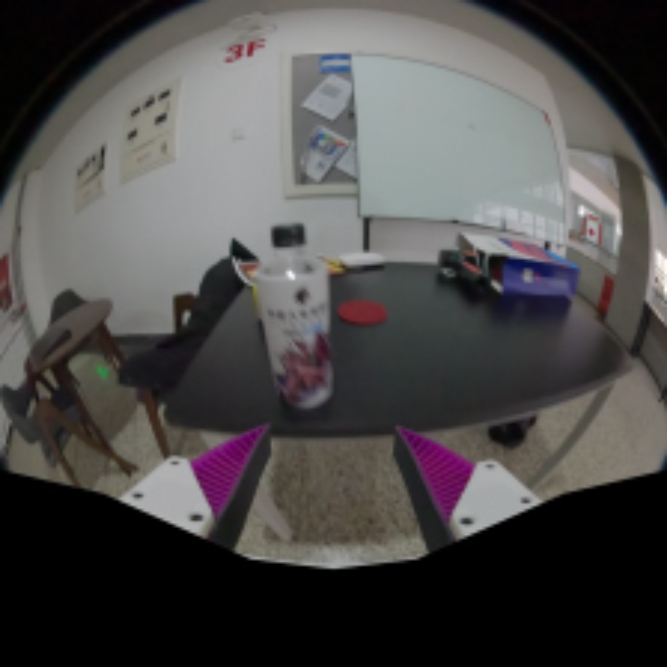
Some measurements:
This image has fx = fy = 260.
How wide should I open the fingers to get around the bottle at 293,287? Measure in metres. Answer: 0.061
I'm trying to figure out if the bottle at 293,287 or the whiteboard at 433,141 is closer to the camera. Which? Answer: bottle
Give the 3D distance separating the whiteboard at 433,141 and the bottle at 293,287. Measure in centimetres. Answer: 108.2
